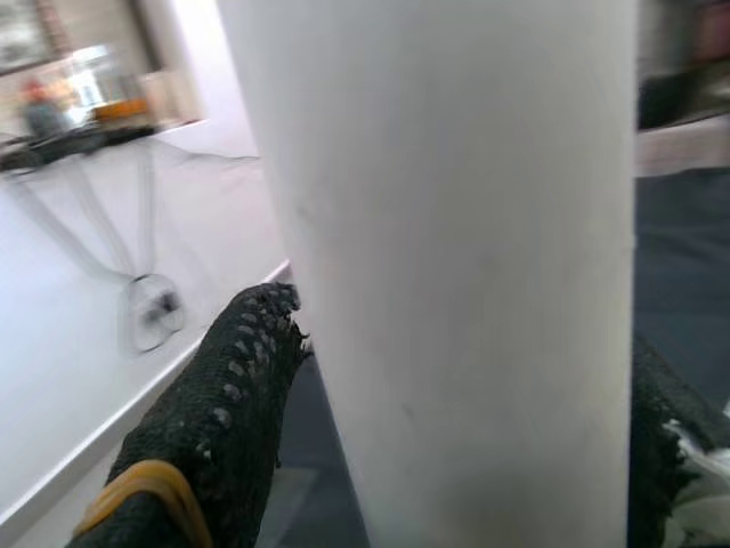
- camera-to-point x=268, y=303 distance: 0.082 metres
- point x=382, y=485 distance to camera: 0.063 metres
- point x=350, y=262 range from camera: 0.056 metres
